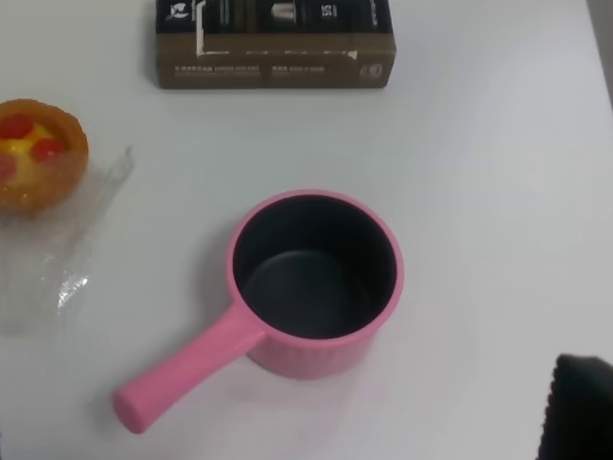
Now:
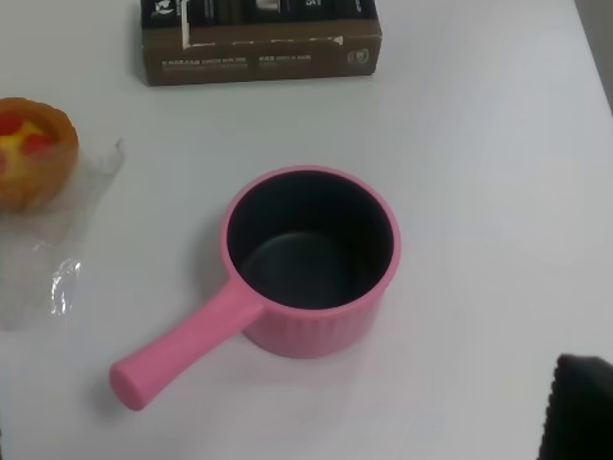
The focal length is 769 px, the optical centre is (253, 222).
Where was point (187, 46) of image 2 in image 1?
[201, 54]
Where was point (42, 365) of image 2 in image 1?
[46, 374]
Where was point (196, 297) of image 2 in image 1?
[199, 312]
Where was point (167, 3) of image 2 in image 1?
[182, 6]
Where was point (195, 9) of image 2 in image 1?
[210, 15]
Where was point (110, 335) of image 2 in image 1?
[114, 346]
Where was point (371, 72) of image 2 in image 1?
[383, 85]
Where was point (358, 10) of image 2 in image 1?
[374, 24]
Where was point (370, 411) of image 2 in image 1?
[365, 436]
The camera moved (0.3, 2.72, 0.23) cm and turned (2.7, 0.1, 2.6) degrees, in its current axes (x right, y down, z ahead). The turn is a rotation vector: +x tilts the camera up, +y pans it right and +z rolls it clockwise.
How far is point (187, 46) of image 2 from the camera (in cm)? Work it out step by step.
Match in image 1: (201, 54)
Lens distortion: small
With the camera's turn undone = (201, 54) rotated by (-2.7, -0.1, -2.6) degrees = (193, 94)
Disparity in y = 94 - 46 = 48 px
Pixels from centre = 94 - 222 = -128 px
Depth = (focal length · move down - pixels from centre · move ahead) / disparity = (769 · 2.72 - (-128) · 0.23) / 48 = (2091.68 - (-29.44)) / 48 = 2121.12 / 48 = 44.2 cm
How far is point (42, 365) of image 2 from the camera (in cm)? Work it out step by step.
Match in image 1: (46, 374)
Lens distortion: small
With the camera's turn undone = (46, 374) rotated by (-2.7, -0.1, -2.6) degrees = (50, 422)
Disparity in y = 422 - 365 = 57 px
Pixels from centre = 422 - 222 = 200 px
Depth = (focal length · move down - pixels from centre · move ahead) / disparity = (769 · 2.72 - 200 · 0.23) / 57 = (2091.68 - 46) / 57 = 2045.68 / 57 = 35.9 cm
